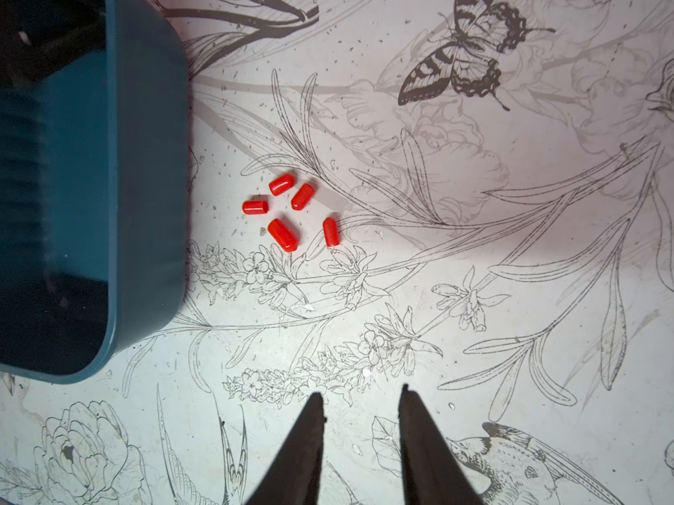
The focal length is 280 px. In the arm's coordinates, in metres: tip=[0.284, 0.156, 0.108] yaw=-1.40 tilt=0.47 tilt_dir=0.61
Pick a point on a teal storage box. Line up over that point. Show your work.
Teal storage box: at (76, 146)
Going straight down, the gripper lands at: (395, 320)
Offset right in the image ~ -0.265 m
Offset up in the image ~ 0.120 m
Image right, in the arm's axes = (cos(yaw), sin(yaw)) = (cos(-1.40), sin(-1.40)) = (0.170, -0.985)
Image up, in the arm's axes = (-sin(yaw), cos(yaw)) = (0.985, 0.170)
Move = offset right * image right + offset up * image up = -0.265 * (0.170, -0.985) + 0.120 * (0.985, 0.170) = (0.073, 0.281) m
Goal = tip + move = (0.284, 0.156) + (0.073, 0.281) = (0.357, 0.437) m
Distance to move = sqrt(0.073**2 + 0.281**2) = 0.290 m
Lined up to begin with (within 0.02 m)? 0.290 >= 0.02, so no
